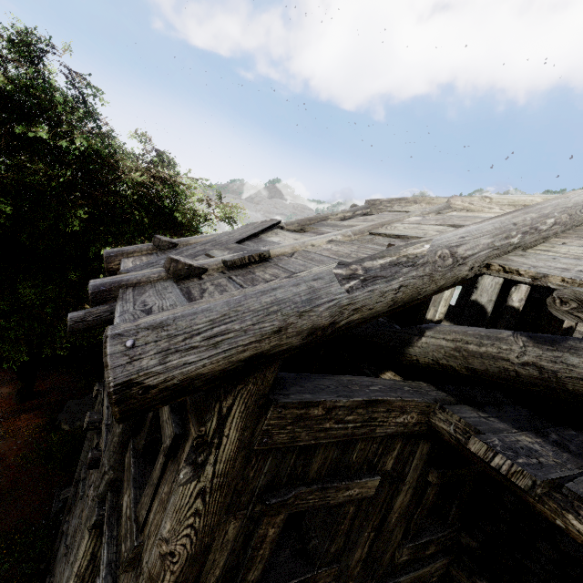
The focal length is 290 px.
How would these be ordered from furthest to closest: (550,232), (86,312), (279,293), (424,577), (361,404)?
1. (424,577)
2. (550,232)
3. (86,312)
4. (361,404)
5. (279,293)

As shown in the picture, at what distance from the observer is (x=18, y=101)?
25.2 feet

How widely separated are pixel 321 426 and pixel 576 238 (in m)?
3.44

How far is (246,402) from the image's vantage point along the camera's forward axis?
1.97 metres

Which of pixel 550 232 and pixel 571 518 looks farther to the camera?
pixel 550 232

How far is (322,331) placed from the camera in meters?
1.99

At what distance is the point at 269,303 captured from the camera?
1.87 m

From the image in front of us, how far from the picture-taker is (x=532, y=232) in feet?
10.0

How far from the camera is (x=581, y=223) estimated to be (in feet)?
11.8

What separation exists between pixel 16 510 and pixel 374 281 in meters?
12.0

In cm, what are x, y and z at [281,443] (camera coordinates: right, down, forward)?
(-8, 113, 218)

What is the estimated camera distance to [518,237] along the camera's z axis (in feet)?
9.64

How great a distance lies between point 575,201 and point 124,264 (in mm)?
6486

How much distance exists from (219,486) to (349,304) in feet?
5.18

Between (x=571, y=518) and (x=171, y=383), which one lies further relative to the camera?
(x=571, y=518)

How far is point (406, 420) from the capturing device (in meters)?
2.95

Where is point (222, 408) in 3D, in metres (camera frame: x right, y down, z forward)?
(-0.46, 0.78, 1.95)

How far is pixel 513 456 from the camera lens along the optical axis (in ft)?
7.61

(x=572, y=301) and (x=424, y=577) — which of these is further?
(x=424, y=577)

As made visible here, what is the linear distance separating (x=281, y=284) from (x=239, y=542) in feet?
7.18

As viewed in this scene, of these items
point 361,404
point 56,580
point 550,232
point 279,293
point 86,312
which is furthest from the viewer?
point 56,580

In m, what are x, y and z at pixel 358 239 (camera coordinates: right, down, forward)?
(1.07, -0.84, 4.65)

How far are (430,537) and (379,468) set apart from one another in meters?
1.94
